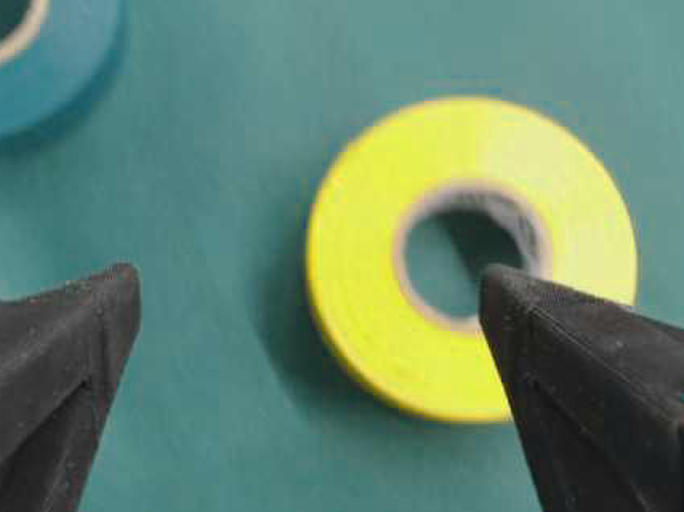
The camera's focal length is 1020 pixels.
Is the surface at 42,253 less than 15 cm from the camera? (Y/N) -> N
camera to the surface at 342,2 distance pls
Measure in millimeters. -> 262
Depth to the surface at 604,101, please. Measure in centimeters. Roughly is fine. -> 26
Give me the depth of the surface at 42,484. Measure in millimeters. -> 131
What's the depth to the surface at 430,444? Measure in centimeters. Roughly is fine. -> 24
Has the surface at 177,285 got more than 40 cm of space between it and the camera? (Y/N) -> N
